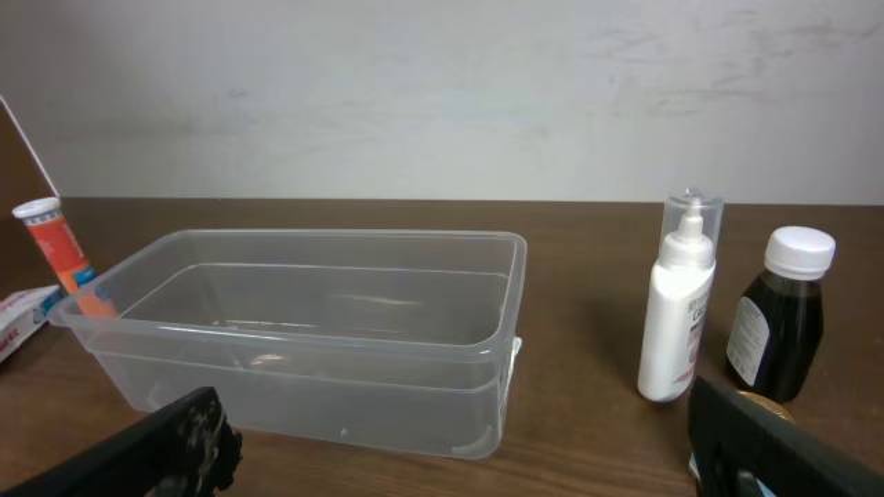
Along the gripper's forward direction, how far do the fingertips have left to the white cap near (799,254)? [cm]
approx. 15.5 centimeters
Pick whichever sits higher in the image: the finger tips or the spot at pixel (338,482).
the finger tips
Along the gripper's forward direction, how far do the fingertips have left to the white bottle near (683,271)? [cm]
approx. 15.5 centimeters
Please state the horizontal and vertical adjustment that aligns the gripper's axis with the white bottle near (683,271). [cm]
right by 13.9 centimeters / down by 4.7 centimeters
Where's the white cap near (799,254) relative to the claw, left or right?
right
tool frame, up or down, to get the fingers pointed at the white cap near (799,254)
down
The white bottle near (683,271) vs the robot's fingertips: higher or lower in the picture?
higher
